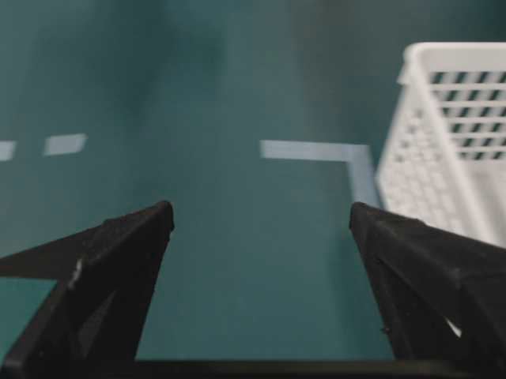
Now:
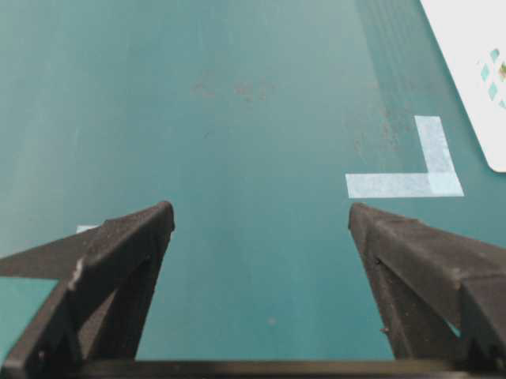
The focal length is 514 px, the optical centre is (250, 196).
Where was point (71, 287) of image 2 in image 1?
on the gripper
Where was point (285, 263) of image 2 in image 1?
out of view
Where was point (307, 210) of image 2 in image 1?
out of view
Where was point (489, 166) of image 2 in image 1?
out of view
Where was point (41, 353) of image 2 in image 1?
on the gripper
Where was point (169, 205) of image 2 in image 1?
on the gripper
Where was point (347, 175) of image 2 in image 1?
out of view
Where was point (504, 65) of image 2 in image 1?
out of view
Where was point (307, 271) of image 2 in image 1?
out of view
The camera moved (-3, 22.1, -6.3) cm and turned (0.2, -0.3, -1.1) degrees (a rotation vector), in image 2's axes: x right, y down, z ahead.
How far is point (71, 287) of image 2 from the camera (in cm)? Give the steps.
In image 1: it moves with the camera, so can't triangulate
Depth by eye: about 8.8 cm
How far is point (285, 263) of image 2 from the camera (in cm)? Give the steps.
In image 1: out of view, so can't triangulate
Depth by eye: about 28.3 cm
